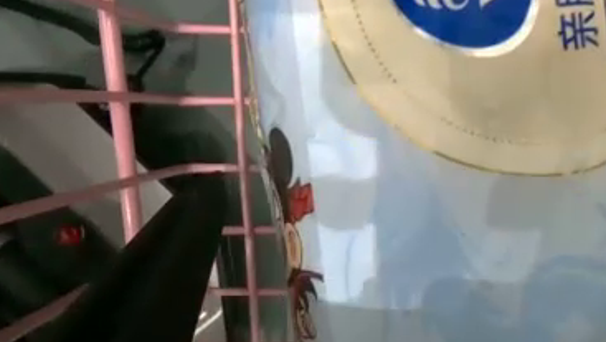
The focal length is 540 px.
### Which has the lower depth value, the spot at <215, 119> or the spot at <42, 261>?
The spot at <42, 261>.

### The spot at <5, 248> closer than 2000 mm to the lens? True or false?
True.

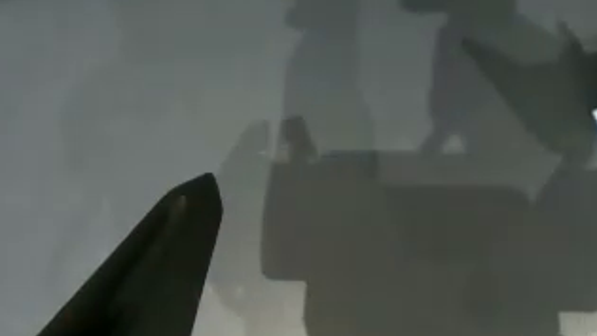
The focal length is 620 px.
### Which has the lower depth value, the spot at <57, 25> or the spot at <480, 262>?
The spot at <480, 262>.

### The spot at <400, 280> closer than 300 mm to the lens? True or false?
True.

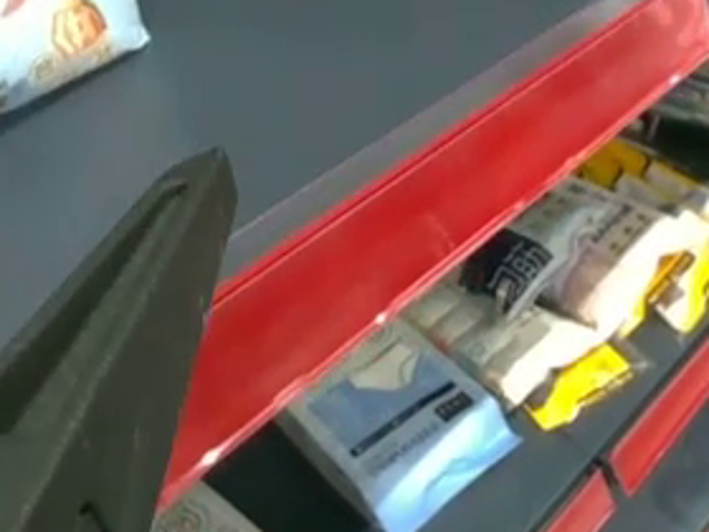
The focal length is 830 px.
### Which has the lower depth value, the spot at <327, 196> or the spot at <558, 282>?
The spot at <327, 196>.

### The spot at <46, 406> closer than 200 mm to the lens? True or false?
True.

